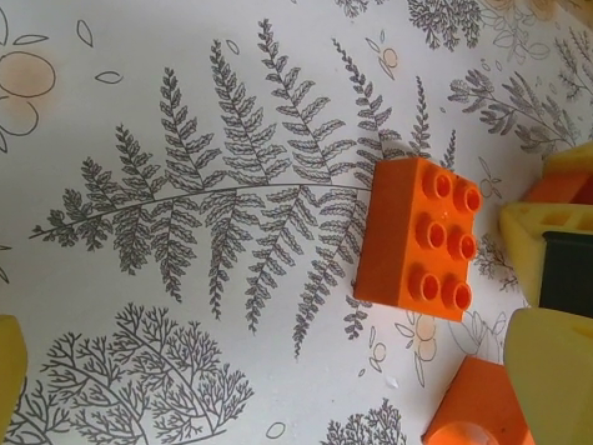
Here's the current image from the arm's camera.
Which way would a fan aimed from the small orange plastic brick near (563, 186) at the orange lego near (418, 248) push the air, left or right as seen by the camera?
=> left
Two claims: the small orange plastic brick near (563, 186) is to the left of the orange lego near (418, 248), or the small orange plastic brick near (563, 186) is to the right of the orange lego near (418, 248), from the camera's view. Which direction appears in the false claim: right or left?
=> left
